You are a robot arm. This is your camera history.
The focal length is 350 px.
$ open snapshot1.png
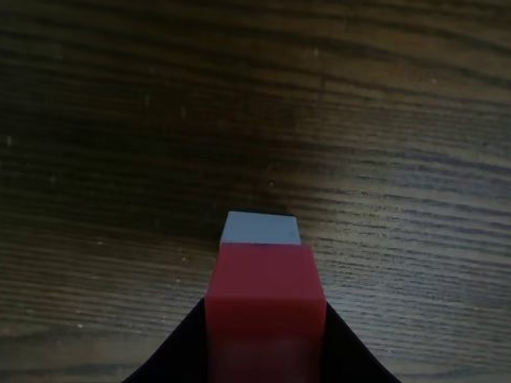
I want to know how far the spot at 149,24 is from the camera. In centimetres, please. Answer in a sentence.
The distance between the lens and the spot at 149,24 is 11.5cm.
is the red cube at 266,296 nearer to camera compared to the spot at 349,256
yes
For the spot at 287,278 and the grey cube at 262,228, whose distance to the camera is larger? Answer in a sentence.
In this photo, of the spot at 287,278 and the grey cube at 262,228, the more distant one is the grey cube at 262,228.
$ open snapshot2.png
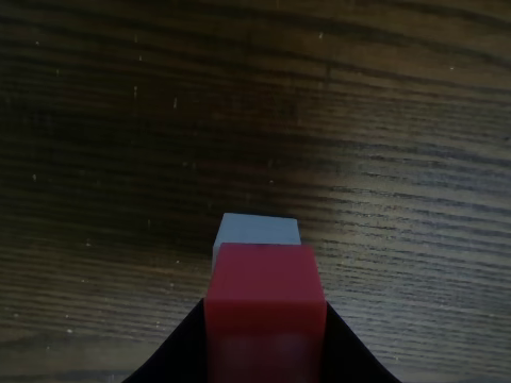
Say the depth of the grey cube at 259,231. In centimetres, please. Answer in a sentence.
The grey cube at 259,231 has a depth from the camera of 11.3cm.
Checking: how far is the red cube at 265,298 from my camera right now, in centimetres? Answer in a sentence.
The camera sees the red cube at 265,298 at a depth of 7.4cm.
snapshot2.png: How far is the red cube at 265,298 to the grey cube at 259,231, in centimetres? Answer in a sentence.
From the red cube at 265,298 to the grey cube at 259,231 it is 4.0cm.
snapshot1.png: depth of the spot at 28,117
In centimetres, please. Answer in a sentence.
The estimated depth of the spot at 28,117 from the camera is 12.4cm.
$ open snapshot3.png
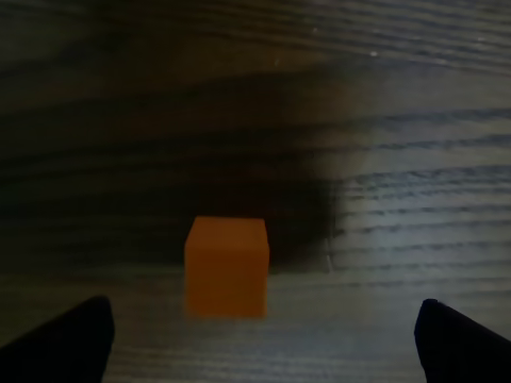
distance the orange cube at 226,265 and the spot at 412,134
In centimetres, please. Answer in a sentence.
The distance separating the orange cube at 226,265 and the spot at 412,134 is roughly 8.1cm.
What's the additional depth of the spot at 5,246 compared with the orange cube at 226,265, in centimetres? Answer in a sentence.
Along the optical axis, the spot at 5,246 is offset behind the orange cube at 226,265 by 2.7cm.
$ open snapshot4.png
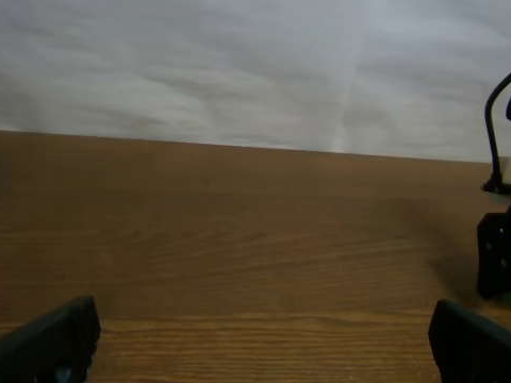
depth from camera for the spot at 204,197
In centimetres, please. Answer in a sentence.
The camera sees the spot at 204,197 at a depth of 47.5cm.
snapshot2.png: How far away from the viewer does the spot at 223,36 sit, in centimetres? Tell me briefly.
The spot at 223,36 sits 10.5cm from the camera.
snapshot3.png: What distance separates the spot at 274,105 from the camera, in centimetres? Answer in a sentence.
The z-distance from the camera to the spot at 274,105 is 12.0cm.
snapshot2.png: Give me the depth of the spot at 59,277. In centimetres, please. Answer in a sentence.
The distance between the lens and the spot at 59,277 is 13.2cm.
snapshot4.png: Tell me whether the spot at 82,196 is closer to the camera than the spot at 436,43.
yes
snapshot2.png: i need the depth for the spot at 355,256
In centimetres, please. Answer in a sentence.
The distance from the camera to the spot at 355,256 comes out to 12.5cm.
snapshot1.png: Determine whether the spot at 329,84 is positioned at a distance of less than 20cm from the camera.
yes
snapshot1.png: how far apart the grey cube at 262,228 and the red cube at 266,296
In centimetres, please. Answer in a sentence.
A straight line from the grey cube at 262,228 to the red cube at 266,296 would be 4.5cm long.
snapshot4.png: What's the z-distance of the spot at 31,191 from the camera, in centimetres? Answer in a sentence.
Looking through the camera, the spot at 31,191 is about 43.7cm away.
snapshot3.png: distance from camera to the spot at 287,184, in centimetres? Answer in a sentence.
By my estimate, the spot at 287,184 is 12.7cm from the camera.
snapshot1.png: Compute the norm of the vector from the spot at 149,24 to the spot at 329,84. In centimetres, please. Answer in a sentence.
The estimated distance from the spot at 329,84 to the spot at 149,24 is 6.4cm.
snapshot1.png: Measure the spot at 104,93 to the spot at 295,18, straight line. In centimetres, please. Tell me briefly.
The spot at 104,93 and the spot at 295,18 are 7.1cm apart.
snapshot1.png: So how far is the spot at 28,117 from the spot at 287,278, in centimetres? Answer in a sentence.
The distance separating the spot at 28,117 and the spot at 287,278 is roughly 11.0cm.
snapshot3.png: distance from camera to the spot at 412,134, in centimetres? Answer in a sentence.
Seen from the camera, the spot at 412,134 lies at a depth of 12.4cm.
